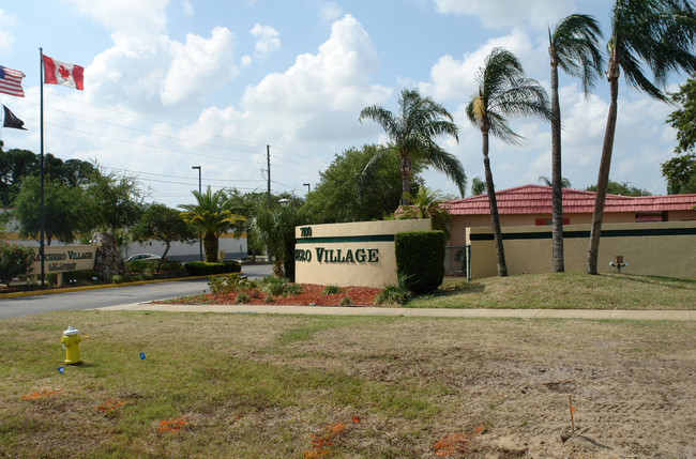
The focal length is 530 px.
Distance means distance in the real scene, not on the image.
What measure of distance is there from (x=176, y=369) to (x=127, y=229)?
130 feet

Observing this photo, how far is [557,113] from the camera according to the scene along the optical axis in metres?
16.8

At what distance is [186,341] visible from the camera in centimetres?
952

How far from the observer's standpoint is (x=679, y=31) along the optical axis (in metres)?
15.2

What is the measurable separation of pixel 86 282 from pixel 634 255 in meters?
24.5

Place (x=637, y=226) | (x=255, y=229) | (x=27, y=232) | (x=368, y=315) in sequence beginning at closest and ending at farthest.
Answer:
(x=368, y=315), (x=637, y=226), (x=255, y=229), (x=27, y=232)

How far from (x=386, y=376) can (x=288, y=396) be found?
1358 mm

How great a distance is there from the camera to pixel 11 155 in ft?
222

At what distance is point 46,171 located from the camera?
6612 cm

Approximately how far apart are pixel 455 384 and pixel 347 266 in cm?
1253

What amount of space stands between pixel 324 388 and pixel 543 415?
2.47 m

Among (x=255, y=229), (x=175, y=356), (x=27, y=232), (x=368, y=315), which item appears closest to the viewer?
(x=175, y=356)

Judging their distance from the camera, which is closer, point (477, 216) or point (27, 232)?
point (477, 216)

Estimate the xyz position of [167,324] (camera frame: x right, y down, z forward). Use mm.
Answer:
(-4066, 2147, 11914)

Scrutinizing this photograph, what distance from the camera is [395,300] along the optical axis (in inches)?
586

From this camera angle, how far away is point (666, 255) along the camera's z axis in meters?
17.5

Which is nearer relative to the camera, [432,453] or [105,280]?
[432,453]

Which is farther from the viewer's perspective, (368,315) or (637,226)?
(637,226)

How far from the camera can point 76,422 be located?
544 centimetres

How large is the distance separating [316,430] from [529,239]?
15847 millimetres

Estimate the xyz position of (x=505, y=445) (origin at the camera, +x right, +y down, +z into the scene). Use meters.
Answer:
(1.40, 1.91, 4.68)

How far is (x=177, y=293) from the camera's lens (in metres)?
21.8

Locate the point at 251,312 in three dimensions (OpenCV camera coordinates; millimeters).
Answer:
(-2563, 2209, 13984)
